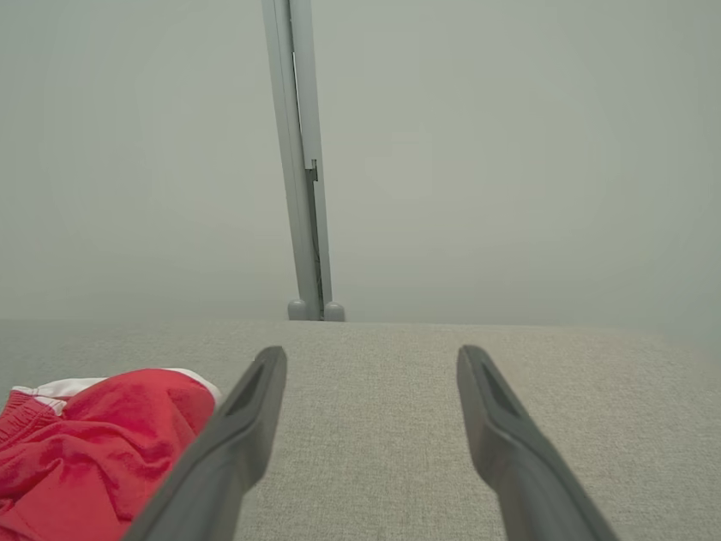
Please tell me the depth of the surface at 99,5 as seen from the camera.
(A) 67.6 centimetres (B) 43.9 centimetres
A
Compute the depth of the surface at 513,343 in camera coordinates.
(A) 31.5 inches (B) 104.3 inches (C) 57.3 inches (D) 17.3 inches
D
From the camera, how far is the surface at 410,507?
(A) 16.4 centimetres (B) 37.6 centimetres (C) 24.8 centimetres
C
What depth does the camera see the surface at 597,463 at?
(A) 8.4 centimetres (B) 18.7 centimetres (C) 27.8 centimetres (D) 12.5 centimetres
C
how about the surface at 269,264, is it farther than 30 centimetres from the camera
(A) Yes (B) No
A
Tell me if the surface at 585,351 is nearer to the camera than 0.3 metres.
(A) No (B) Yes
A
